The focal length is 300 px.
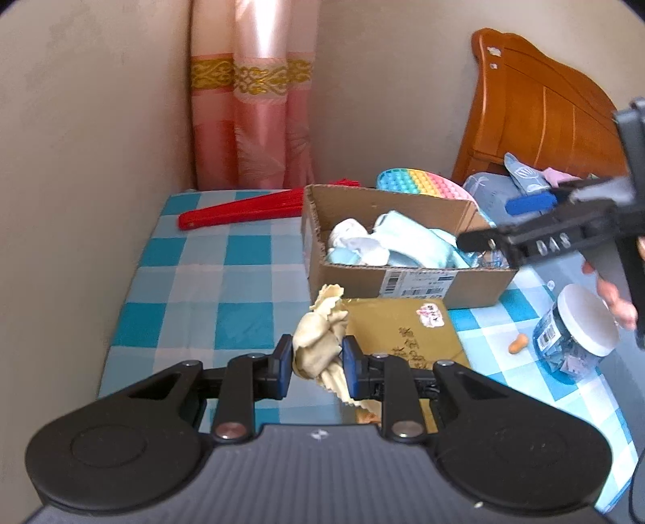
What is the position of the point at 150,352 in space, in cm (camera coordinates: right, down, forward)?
(-15.6, 7.5, 23.9)

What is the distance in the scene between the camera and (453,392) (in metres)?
0.071

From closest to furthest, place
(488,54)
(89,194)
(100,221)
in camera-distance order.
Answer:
(89,194) < (100,221) < (488,54)

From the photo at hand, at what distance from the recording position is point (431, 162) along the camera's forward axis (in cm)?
120.1

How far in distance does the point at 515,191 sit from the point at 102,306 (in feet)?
4.048

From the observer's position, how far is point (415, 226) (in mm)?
323

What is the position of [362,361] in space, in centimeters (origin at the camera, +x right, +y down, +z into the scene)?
(1.6, 3.3, 10.7)

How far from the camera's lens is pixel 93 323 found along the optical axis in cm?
21.1

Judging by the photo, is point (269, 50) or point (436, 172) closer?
point (269, 50)

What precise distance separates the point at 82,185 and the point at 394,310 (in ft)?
0.923

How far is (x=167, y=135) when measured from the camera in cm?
39.5

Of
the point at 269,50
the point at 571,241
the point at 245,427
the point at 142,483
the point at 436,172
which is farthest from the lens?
the point at 436,172

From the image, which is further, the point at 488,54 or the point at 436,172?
the point at 436,172

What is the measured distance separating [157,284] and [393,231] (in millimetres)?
268

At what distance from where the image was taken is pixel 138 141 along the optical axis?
293 millimetres

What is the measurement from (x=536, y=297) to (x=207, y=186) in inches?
25.04

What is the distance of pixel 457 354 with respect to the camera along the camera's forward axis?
0.653ft

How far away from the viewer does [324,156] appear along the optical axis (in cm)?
113.4

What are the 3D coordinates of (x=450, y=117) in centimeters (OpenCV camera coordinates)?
(55.2, -64.2, 105.4)

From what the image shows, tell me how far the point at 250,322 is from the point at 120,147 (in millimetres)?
236

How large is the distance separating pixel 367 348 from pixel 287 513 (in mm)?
165

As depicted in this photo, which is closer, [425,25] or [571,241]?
[571,241]

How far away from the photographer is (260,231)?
0.390 meters
